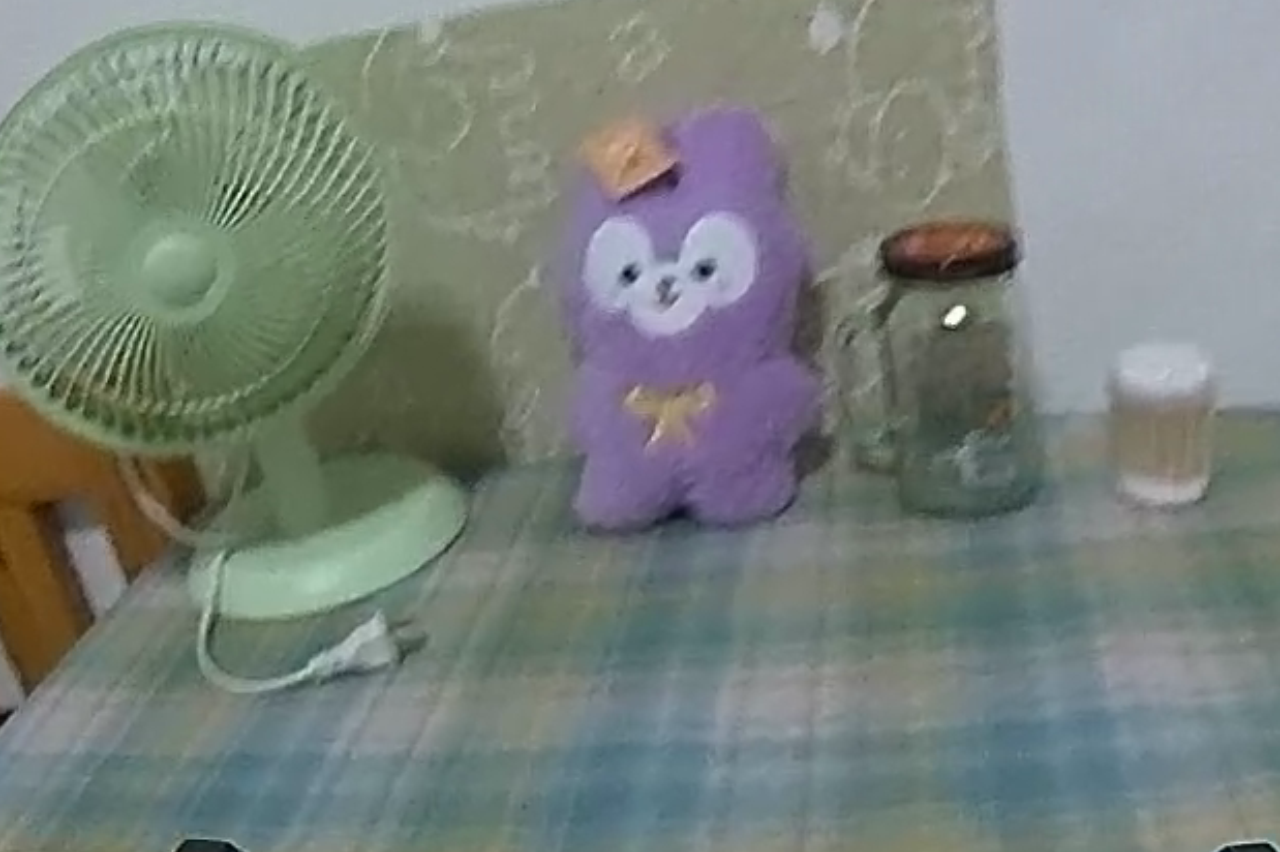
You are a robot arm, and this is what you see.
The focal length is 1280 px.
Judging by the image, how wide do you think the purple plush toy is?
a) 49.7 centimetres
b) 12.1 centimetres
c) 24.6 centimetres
b

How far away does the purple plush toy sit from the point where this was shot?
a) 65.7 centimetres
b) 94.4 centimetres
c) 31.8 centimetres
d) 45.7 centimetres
a

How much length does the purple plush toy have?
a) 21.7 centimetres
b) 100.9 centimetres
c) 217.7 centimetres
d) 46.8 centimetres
a

